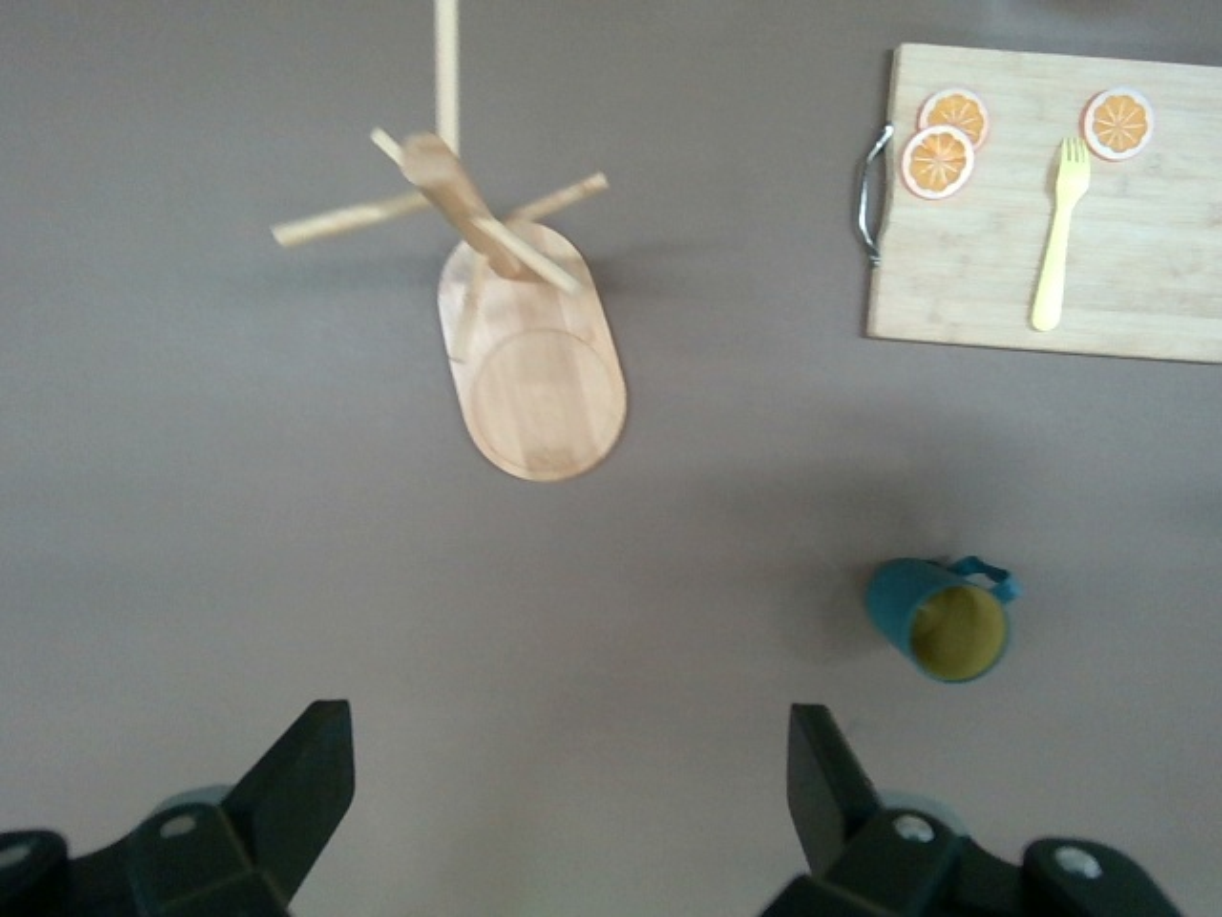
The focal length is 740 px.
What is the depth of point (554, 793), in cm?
67.4
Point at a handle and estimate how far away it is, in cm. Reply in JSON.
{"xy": [888, 128], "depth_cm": 60.8}
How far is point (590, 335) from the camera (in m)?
0.620
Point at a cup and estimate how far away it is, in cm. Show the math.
Location: (948, 621)
Endpoints: (873, 618), (1009, 618)
Size in the image = 1009 - 873 = 136 px
Real size: about 10.3 cm
Distance from the camera = focal length * real size / size in the image = 740 * 10.3 / 136 = 56.0 cm
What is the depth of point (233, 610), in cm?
64.8
